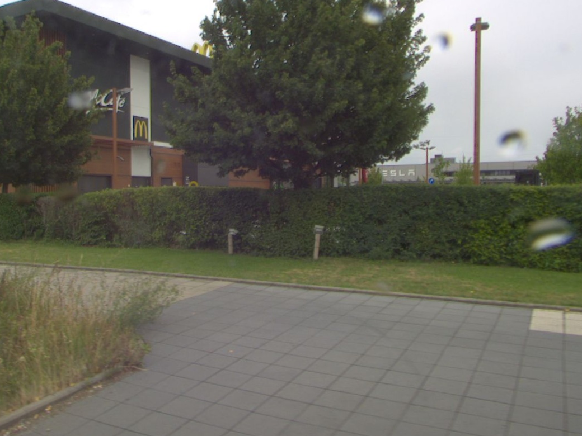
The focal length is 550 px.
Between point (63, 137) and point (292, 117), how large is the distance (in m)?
10.1

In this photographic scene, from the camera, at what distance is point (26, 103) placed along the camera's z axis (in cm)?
1545

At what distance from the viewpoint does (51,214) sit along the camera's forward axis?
14614 mm

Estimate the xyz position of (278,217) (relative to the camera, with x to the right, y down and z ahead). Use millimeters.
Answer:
(-282, -5, 11441)

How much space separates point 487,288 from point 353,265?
2.76m

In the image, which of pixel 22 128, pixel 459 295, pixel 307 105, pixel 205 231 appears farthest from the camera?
pixel 22 128

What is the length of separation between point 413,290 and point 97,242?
9.31 metres

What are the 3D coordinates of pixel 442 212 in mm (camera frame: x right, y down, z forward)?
(2708, -105, 10509)

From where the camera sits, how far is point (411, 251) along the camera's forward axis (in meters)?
10.9

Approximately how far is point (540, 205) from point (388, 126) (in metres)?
2.93

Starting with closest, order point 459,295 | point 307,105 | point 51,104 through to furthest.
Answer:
1. point 459,295
2. point 307,105
3. point 51,104

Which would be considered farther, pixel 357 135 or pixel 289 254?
pixel 289 254

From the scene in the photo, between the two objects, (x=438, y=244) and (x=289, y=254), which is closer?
(x=438, y=244)

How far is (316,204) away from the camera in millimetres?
11045

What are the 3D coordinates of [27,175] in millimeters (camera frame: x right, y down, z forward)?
(-8230, -1291, 16200)

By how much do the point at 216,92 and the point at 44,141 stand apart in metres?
7.72

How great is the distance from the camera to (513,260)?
10.1 metres

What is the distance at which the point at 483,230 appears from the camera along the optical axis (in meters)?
10.2

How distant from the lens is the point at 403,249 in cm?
1087

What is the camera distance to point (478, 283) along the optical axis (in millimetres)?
8105

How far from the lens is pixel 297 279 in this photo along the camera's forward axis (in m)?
8.36

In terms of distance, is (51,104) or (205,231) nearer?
(205,231)

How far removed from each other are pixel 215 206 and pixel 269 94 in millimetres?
3237
